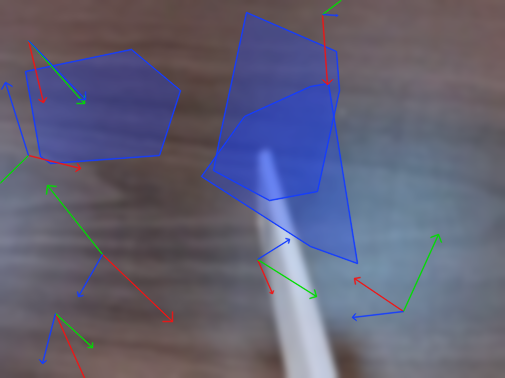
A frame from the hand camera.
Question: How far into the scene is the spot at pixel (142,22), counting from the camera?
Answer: 25.8 cm

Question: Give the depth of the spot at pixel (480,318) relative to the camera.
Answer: 22.0 cm

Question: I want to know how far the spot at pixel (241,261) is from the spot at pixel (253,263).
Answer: 0.4 cm

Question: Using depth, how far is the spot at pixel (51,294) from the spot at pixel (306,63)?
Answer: 12.9 cm

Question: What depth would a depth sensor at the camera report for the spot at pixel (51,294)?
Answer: 24.1 cm

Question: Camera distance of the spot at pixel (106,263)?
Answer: 24.0 cm

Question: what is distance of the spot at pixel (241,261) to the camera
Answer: 23.4 cm

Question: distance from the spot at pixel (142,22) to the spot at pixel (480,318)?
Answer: 17.1 cm

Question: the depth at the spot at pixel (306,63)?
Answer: 24.5 cm

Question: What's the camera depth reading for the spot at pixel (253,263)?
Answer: 23.3 cm

